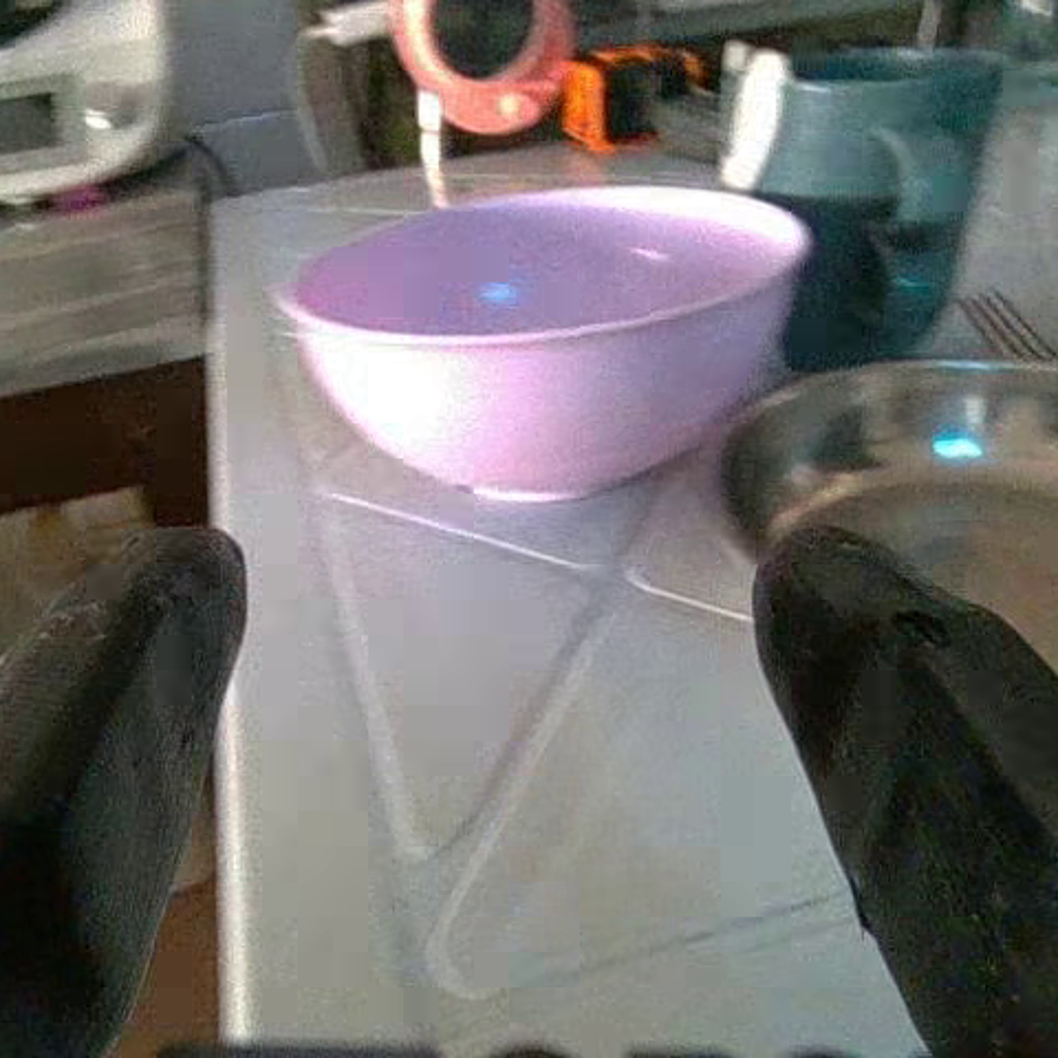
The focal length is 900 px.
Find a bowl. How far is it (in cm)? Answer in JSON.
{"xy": [534, 347], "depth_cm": 18.8}
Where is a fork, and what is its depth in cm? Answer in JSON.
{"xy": [990, 309], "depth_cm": 33.2}
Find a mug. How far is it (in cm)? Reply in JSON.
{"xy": [862, 142], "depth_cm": 24.4}
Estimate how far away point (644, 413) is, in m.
0.204
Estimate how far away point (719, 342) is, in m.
0.201
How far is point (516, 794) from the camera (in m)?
0.163
